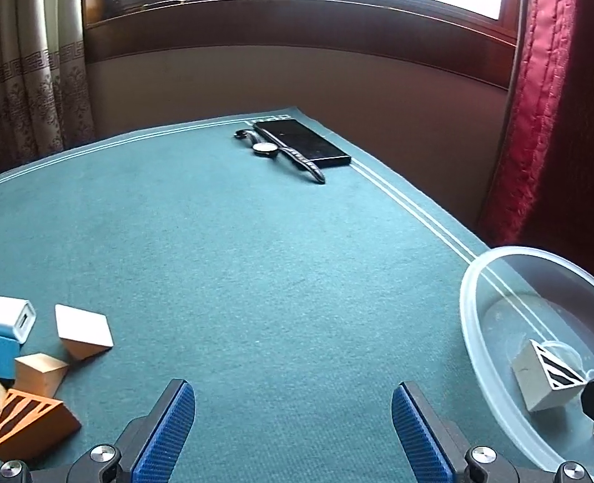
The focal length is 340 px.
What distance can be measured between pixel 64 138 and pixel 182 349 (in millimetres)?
844

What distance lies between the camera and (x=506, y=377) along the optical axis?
19.5cm

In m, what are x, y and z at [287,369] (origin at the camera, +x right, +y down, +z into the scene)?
(-0.005, 0.075, 0.193)

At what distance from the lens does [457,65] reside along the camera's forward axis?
0.61 metres

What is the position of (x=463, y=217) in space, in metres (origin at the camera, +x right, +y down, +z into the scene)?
(0.419, -0.073, 0.795)

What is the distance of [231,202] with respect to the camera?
13.30 inches

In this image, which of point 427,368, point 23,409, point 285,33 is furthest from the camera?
point 285,33

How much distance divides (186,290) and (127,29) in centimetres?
77.4

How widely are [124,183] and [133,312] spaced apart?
20.8 cm

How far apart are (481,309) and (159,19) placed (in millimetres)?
840

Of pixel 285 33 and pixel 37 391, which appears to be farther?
pixel 285 33

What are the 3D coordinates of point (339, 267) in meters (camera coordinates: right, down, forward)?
(0.034, 0.020, 0.271)

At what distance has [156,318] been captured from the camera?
0.21m

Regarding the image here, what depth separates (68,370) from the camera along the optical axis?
17.3cm

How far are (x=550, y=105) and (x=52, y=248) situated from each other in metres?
0.68

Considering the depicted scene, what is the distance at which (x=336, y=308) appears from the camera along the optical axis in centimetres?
23.5

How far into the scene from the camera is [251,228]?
12.00 inches

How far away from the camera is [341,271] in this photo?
26.7 centimetres

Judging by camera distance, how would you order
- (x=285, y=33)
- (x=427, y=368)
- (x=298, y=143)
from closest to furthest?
(x=427, y=368) < (x=298, y=143) < (x=285, y=33)

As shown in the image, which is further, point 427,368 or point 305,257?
point 305,257

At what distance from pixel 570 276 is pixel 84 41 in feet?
3.53

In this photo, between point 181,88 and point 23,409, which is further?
point 181,88

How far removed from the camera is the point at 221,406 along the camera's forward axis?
16.9cm
